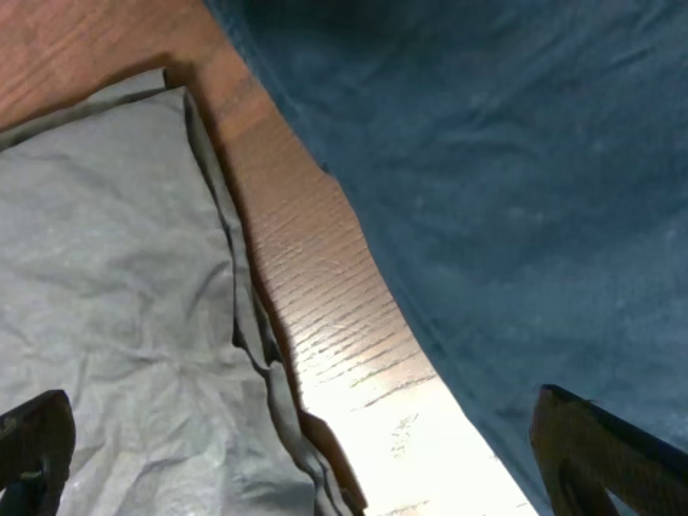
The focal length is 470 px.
In the gripper frame, the vertical correction needed to align with the navy cloth seen at x=529, y=129 is 3 cm up.
Relative to the jaws, the side-to-side position of the navy cloth seen at x=529, y=129 is 11 cm right.
For alignment with the grey fabric seen at x=46, y=273, the direction of travel is left.
From the viewpoint of this photo, the navy cloth seen at x=529, y=129 is 22 cm away.
